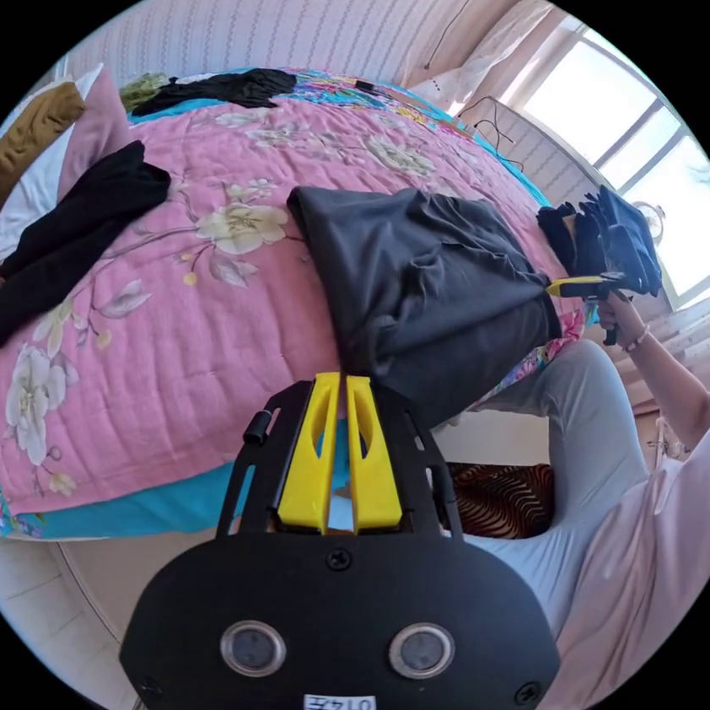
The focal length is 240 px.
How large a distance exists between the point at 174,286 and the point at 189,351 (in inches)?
2.63

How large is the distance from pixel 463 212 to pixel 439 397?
0.295m

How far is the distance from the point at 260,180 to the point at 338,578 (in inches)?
14.51

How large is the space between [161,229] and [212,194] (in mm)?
76

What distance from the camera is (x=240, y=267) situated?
0.649 feet

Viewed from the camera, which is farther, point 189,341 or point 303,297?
point 303,297

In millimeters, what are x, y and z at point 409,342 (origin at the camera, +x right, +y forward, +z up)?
(49, 212, 11)

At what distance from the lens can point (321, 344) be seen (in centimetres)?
20.2

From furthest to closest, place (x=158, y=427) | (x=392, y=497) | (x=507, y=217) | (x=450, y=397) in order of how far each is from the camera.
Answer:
1. (x=507, y=217)
2. (x=450, y=397)
3. (x=158, y=427)
4. (x=392, y=497)

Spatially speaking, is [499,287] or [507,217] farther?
[507,217]

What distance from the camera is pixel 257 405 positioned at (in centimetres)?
17.0

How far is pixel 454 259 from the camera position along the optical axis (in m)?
0.277

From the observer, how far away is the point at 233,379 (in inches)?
6.63

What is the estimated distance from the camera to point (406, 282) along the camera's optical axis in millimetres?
229

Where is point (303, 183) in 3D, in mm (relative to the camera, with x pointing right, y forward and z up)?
(-68, 272, 234)

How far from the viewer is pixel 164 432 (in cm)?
13.9

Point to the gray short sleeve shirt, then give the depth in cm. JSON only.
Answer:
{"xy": [421, 271], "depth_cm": 23.5}

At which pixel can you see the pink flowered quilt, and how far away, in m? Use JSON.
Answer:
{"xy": [152, 331], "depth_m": 0.154}

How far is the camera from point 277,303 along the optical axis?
0.199 meters
